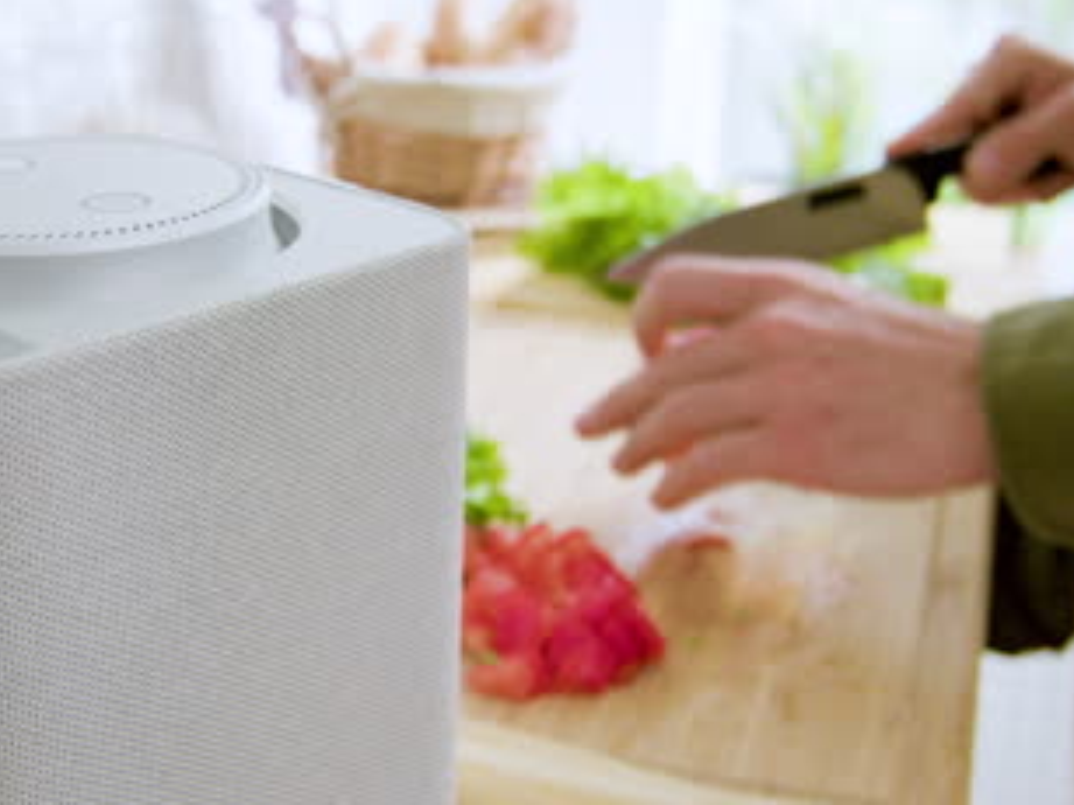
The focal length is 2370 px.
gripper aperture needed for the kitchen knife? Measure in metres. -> 0.04 meters.
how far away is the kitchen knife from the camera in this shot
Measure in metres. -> 1.23 meters.
